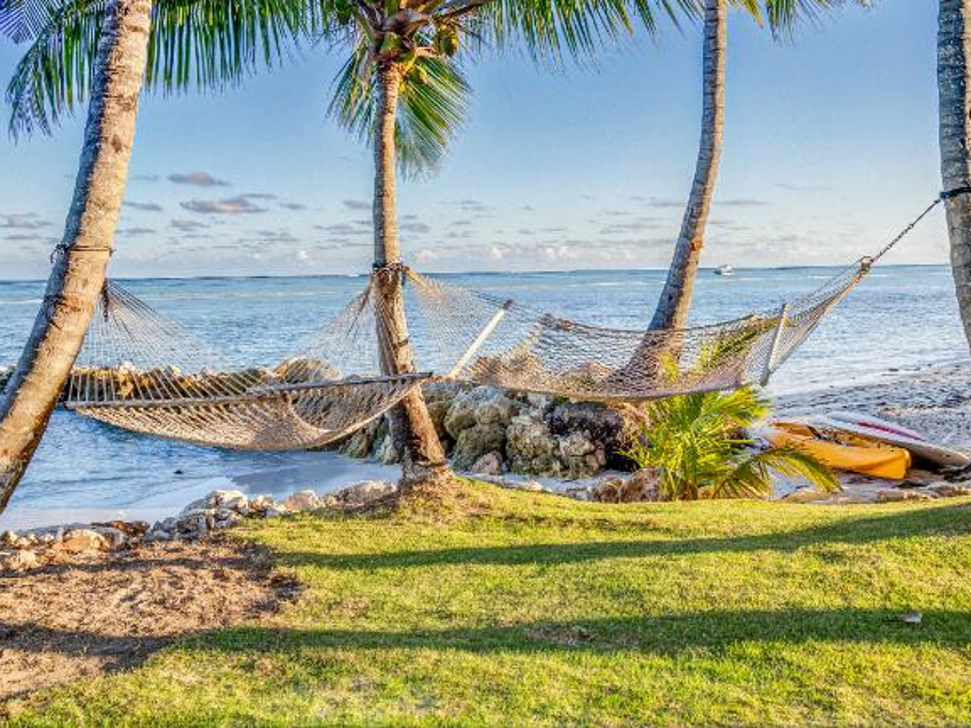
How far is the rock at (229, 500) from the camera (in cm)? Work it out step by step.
Endpoints: (209, 496), (249, 502)
Physical span ≈ 24.2 cm
Span in pixels = √((249 − 209)² + (502 − 496)²) = 40 px
Focal length ≈ 850 px
Distance = focal length × physical span / span in pixels = 850 × 24.2 / 40 = 514.2 cm
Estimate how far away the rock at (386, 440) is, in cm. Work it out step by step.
Endpoints: (387, 418), (387, 465)
Physical span ≈ 39.2 cm
Span in pixels = 465 − 418 = 47 px
Distance = focal length × physical span / span in pixels = 850 × 39.2 / 47 = 708.9 cm
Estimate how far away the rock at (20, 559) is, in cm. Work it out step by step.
Endpoints: (4, 565), (38, 555)
Physical span ≈ 14.3 cm
Span in pixels = √((38 − 4)² + (565 − 555)²) = 35 px
Distance = focal length × physical span / span in pixels = 850 × 14.3 / 35 = 347.3 cm
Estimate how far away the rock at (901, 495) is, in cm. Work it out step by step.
Endpoints: (874, 496), (935, 493)
Physical span ≈ 34.9 cm
Span in pixels = √((935 − 874)² + (496 − 493)²) = 61 px
Distance = focal length × physical span / span in pixels = 850 × 34.9 / 61 = 486.3 cm
